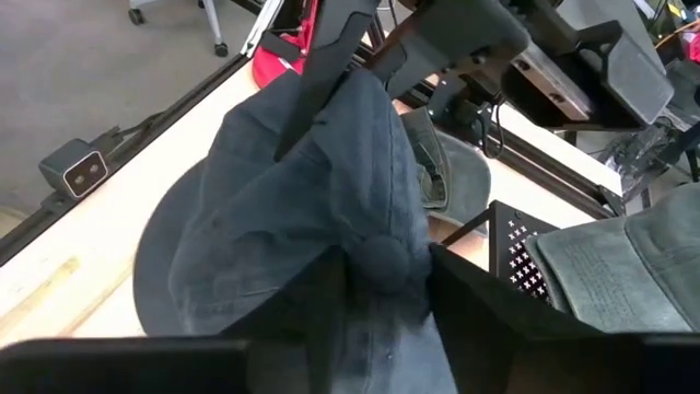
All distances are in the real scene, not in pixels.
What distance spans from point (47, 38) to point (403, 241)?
200.3cm

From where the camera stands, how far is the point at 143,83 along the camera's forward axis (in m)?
1.501

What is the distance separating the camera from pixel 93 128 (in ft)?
4.326

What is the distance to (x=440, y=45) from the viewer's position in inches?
4.32

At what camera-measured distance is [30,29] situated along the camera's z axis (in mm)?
1458

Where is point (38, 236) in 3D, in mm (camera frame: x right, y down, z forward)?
(-319, 40, 351)

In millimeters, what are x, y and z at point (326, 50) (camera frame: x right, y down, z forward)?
(-9, -44, 107)

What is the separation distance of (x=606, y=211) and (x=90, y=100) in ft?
5.701

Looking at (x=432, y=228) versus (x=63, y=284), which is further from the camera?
(x=432, y=228)

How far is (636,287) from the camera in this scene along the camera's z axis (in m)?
0.283

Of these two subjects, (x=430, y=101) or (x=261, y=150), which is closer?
(x=261, y=150)

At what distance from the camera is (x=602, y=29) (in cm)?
11.1

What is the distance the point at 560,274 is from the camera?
295mm

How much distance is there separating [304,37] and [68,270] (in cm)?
42.6

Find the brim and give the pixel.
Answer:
(156, 275)

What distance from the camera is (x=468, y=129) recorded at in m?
0.660

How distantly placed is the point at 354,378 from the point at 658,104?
128 mm

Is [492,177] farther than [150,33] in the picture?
No
